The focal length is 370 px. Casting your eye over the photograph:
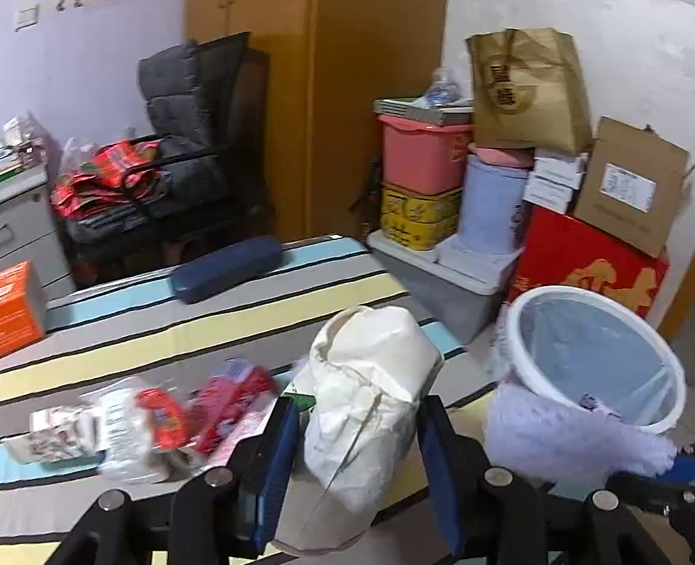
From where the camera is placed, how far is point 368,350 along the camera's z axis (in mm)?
101

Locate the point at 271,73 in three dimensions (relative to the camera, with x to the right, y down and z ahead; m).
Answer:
(-0.197, -0.544, 0.837)

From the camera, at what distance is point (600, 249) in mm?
750

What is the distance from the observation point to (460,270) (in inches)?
38.18

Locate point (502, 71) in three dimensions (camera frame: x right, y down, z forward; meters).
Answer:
(0.346, -0.490, 0.695)

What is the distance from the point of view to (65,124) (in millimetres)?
959

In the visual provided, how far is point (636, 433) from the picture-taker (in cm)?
13.3

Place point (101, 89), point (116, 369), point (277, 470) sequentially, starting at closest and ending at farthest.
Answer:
point (277, 470) < point (116, 369) < point (101, 89)

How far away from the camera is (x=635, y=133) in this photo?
1.910ft

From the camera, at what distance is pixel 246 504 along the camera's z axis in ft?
0.222

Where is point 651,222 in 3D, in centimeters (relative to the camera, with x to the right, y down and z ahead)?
(67.2, -15.2, 61.2)

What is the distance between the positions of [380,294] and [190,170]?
0.637 metres

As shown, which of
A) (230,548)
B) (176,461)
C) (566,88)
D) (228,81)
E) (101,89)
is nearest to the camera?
(230,548)

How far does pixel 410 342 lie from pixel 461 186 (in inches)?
40.12

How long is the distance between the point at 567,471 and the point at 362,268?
35.0cm

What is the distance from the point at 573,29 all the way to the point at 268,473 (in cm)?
115.2

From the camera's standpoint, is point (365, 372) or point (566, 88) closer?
point (365, 372)

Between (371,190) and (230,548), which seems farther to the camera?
(371,190)

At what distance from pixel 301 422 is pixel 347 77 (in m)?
0.923

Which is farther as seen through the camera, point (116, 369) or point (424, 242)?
point (424, 242)

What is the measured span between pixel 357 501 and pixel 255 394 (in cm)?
14.8

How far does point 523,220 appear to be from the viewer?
921 mm

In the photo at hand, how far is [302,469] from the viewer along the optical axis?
0.100 m
